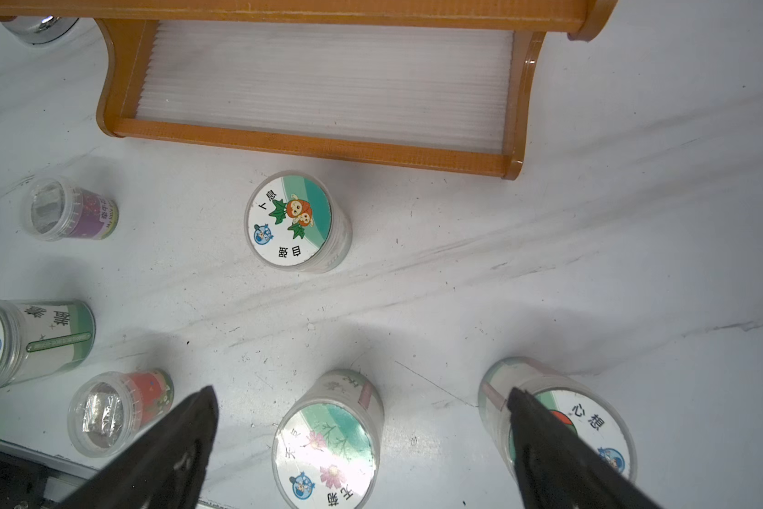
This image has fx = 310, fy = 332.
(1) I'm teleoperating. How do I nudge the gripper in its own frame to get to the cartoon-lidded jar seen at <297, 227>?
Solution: left: 5.6 cm, then down: 2.6 cm, then forward: 17.8 cm
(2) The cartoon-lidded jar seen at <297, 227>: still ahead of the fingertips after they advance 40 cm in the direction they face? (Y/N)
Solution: N
